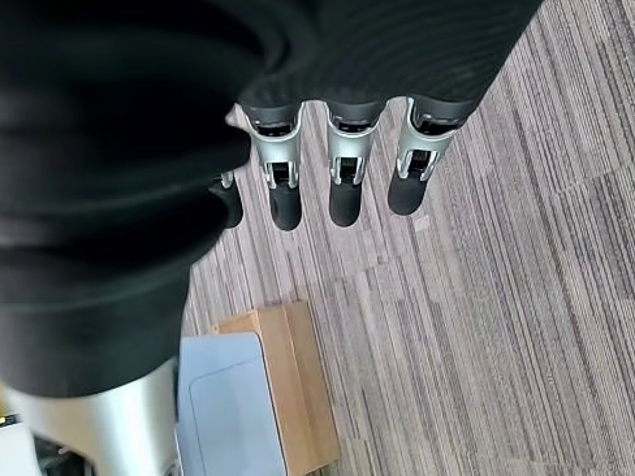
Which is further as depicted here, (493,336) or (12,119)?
(493,336)

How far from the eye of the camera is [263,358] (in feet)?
2.898

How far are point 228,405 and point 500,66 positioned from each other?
839 millimetres

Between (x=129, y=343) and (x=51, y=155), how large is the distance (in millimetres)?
29

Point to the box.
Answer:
(230, 419)

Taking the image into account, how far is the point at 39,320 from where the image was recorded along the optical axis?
0.187 feet

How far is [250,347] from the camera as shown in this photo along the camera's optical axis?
873mm

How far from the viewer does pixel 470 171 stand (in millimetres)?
602

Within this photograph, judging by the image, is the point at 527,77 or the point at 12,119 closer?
the point at 12,119

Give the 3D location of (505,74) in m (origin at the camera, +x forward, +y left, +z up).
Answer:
(0.550, -0.242, 0.207)

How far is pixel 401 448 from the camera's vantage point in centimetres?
77.1

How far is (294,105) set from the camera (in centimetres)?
11.9

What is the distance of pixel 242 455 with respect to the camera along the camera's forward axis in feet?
2.636

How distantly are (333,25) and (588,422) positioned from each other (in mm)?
601

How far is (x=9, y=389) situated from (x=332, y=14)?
78 millimetres

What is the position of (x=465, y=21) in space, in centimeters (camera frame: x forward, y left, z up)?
(7.5, -2.6, 3.7)

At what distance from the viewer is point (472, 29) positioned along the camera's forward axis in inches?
3.07
